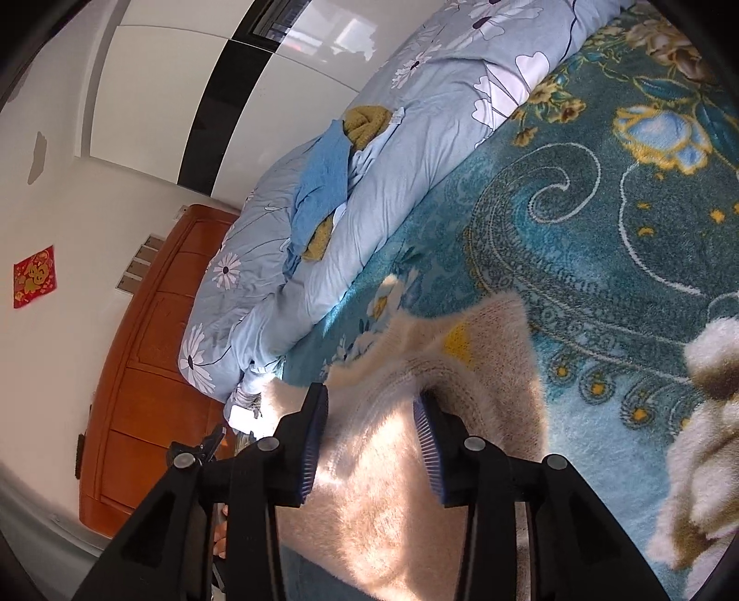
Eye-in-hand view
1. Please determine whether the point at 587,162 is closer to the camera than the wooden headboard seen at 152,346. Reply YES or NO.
YES
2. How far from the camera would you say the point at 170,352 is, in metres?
0.904
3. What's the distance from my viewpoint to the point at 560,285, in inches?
5.8
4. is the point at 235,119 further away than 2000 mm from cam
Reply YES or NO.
NO
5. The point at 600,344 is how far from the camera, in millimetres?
115
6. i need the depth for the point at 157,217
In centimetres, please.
131.1
